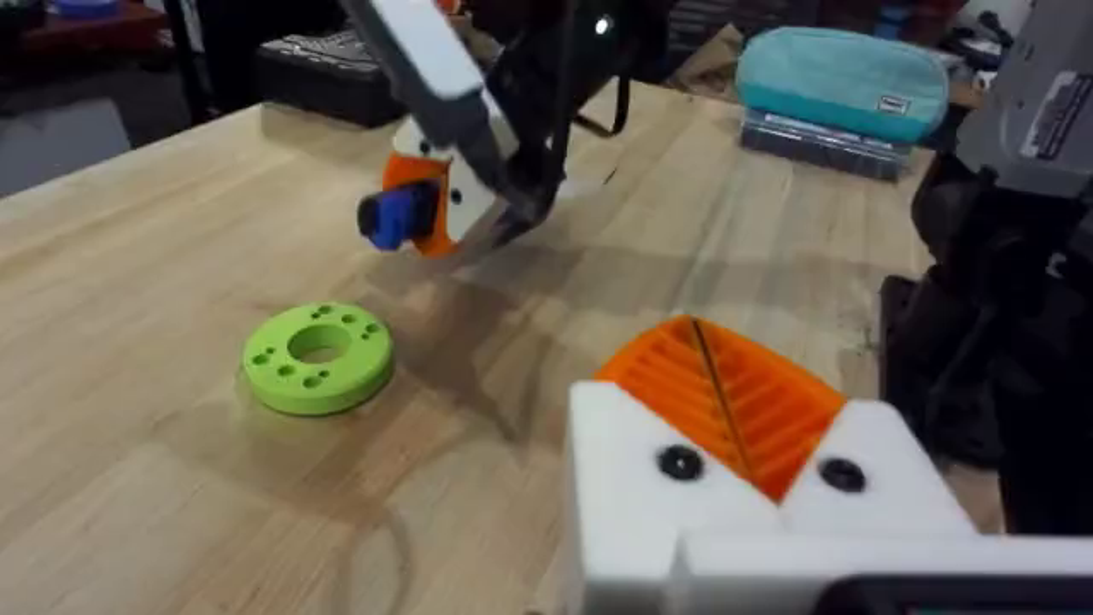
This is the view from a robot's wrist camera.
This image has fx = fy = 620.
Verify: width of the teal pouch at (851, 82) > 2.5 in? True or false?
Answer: true
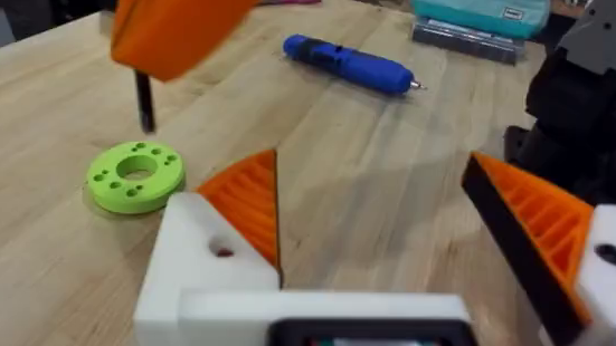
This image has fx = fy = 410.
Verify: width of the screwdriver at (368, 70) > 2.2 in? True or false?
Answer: false
